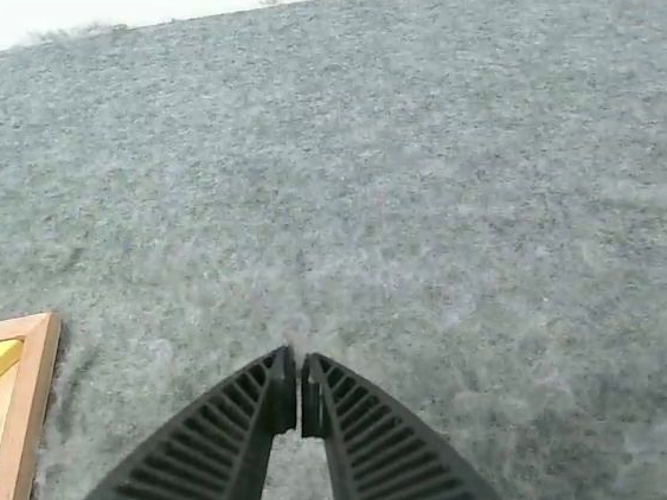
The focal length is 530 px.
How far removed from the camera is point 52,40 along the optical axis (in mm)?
374

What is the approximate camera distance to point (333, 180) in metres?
0.259

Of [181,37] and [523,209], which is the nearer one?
[523,209]

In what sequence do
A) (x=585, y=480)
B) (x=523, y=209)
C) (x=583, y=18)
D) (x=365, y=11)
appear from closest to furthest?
1. (x=585, y=480)
2. (x=523, y=209)
3. (x=583, y=18)
4. (x=365, y=11)

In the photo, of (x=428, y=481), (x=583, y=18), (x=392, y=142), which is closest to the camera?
(x=428, y=481)

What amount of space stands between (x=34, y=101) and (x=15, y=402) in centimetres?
20.8

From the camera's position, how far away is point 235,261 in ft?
0.774

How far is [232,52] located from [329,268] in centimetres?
17.9

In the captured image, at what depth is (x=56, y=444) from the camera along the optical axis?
196 millimetres

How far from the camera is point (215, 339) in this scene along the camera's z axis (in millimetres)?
214

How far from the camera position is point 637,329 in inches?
7.69

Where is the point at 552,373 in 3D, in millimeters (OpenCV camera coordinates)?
(78, 44, 189)

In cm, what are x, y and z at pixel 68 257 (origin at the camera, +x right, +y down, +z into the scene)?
(-12.3, 0.4, 25.0)

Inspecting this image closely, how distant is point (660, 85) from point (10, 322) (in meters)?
0.322

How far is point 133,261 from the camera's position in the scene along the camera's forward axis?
0.798 ft

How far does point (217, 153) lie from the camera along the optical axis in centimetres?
28.0

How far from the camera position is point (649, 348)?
191 mm

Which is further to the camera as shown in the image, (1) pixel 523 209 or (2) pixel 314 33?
(2) pixel 314 33

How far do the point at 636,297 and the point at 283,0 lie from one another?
0.972ft

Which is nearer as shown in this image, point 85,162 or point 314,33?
point 85,162

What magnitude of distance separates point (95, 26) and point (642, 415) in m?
0.399

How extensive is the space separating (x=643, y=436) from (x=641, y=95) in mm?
176

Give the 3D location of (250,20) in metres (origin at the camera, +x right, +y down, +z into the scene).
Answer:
(-0.054, -0.150, 0.356)
